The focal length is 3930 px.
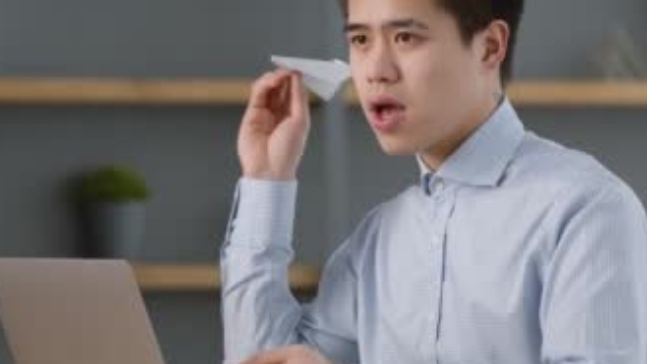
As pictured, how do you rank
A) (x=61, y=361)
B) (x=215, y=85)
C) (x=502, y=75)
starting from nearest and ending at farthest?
1. (x=61, y=361)
2. (x=502, y=75)
3. (x=215, y=85)

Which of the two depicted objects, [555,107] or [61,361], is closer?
[61,361]

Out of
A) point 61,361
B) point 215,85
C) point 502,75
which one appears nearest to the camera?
point 61,361

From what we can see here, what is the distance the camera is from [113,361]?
3916mm

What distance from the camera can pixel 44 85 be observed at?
822 centimetres

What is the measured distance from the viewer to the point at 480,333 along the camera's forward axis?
4.50 meters

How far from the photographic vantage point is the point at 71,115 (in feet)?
28.2

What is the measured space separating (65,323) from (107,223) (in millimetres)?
4370

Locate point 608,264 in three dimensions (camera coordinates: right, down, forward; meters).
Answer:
(0.31, 0.09, 4.28)

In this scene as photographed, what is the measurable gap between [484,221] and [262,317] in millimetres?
385

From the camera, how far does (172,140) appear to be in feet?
28.5

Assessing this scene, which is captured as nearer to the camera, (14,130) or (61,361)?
(61,361)

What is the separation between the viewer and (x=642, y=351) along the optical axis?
13.9 feet

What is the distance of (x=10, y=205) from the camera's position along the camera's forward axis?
8.56m

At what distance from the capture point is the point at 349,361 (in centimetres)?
497

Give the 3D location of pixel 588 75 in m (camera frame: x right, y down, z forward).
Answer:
(0.61, -0.24, 9.00)

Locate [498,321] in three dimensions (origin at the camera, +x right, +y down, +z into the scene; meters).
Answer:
(0.20, 0.16, 4.47)

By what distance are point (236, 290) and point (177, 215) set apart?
383 centimetres

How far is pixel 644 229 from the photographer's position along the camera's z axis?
174 inches

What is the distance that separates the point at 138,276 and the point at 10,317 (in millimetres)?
3999

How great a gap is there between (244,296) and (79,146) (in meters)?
3.79

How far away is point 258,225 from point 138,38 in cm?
387

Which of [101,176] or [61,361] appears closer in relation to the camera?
[61,361]
